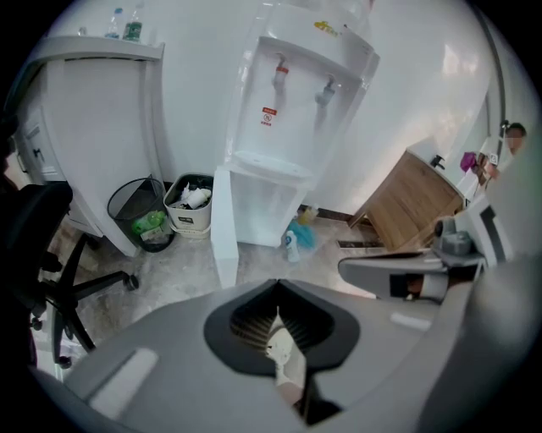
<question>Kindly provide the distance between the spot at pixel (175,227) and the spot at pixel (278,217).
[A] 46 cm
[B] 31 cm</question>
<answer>A</answer>
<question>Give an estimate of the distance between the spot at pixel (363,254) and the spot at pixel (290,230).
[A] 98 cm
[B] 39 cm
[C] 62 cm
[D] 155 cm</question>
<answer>C</answer>
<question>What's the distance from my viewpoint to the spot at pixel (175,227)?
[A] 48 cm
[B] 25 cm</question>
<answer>A</answer>
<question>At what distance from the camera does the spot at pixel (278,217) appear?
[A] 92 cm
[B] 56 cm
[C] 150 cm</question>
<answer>B</answer>
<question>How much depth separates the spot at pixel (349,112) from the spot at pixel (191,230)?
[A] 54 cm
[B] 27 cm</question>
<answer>B</answer>
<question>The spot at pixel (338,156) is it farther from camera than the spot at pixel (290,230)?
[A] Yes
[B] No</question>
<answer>B</answer>
